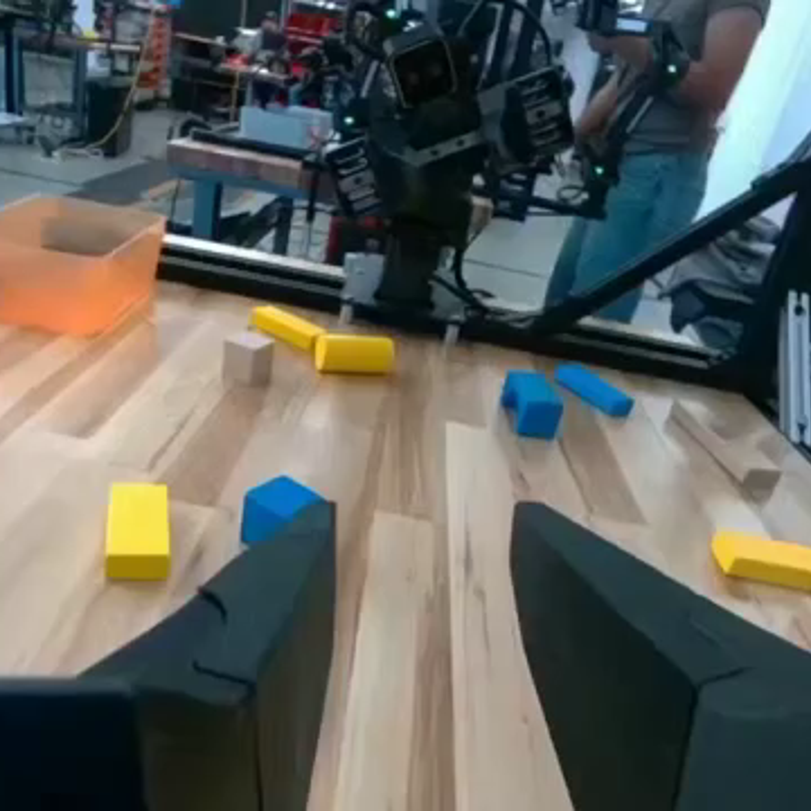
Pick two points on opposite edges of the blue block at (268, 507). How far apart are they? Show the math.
Actual span ≈ 3.7 cm
Edges: (242, 526), (301, 484)
Span in the image = sqrt((301 - 242)^2 + (526 - 484)^2) = 72 px
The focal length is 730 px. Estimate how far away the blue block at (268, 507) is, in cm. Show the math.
Distance = focal length * actual span / span in the image = 730 * 3.7 / 72 = 37.5 cm
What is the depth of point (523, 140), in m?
0.55
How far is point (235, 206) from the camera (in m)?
2.40
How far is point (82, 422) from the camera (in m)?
0.46
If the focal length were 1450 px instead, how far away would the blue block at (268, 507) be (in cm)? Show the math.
Distance = focal length * actual span / span in the image = 1450 * 3.7 / 72 = 74.5 cm
